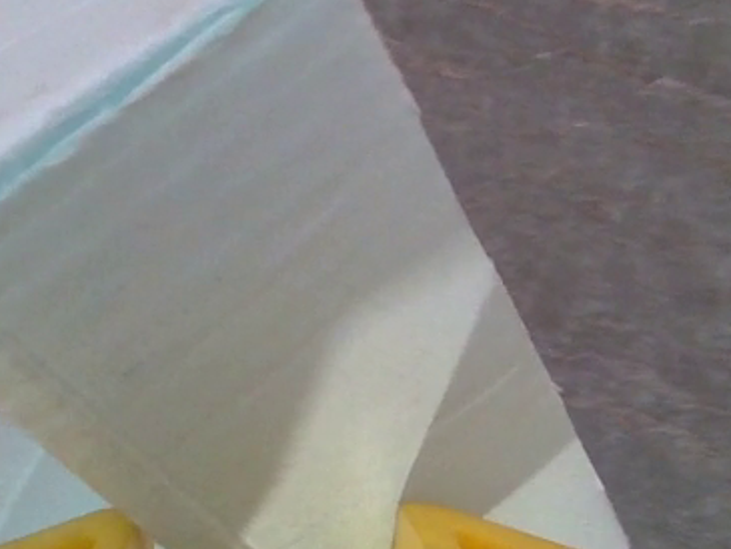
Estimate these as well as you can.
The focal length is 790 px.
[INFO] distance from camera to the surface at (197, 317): 7 cm
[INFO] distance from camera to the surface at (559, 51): 37 cm
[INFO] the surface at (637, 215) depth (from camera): 34 cm
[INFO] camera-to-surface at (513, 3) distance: 38 cm
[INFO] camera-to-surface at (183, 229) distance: 7 cm
